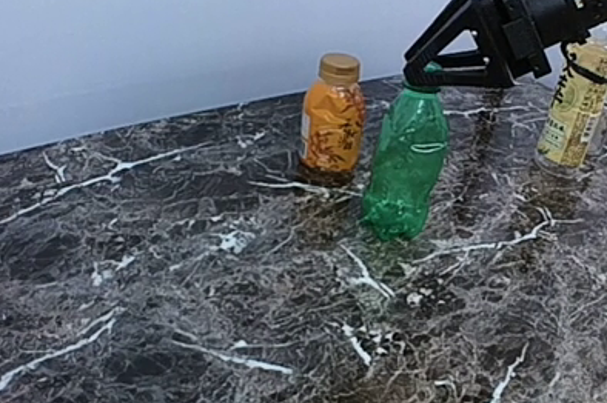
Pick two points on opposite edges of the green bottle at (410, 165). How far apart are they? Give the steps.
True span ≈ 5.9 cm
Endpoints: (373, 156), (440, 173)
Span in the image = √((440 - 373)² + (173 - 156)²) = 69 px
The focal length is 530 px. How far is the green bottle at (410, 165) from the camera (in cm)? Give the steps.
Distance from the camera = focal length · true span / span in the image = 530 · 5.9 / 69 = 45.3 cm
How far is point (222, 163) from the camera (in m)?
0.55
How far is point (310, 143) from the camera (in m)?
0.54
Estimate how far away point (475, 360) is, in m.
0.34
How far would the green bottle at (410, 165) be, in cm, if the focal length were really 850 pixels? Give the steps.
Distance from the camera = focal length · true span / span in the image = 850 · 5.9 / 69 = 72.7 cm
